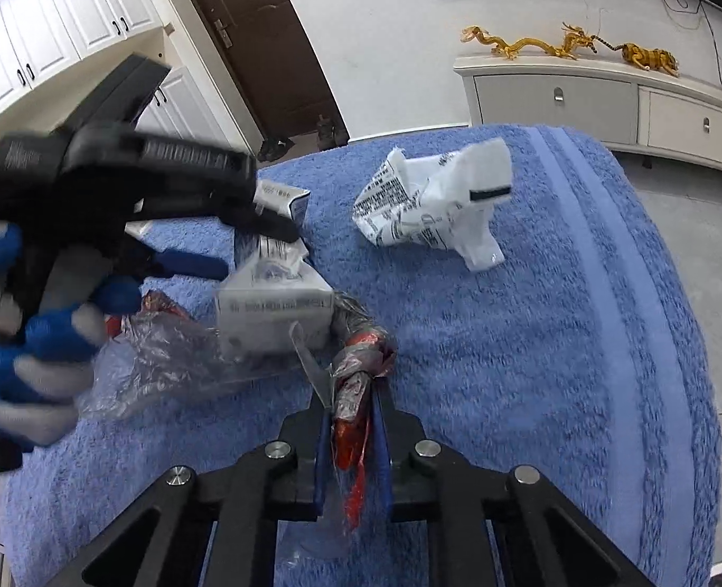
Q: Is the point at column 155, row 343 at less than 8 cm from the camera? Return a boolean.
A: false
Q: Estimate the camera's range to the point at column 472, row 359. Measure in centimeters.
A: Depth: 13.1 cm.
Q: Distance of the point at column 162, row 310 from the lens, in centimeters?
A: The point at column 162, row 310 sits about 18.2 cm away.
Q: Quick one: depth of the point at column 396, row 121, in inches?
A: Somewhere near 52.2 in.
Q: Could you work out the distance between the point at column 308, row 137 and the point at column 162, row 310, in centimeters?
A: Straight line: 217.8 cm.
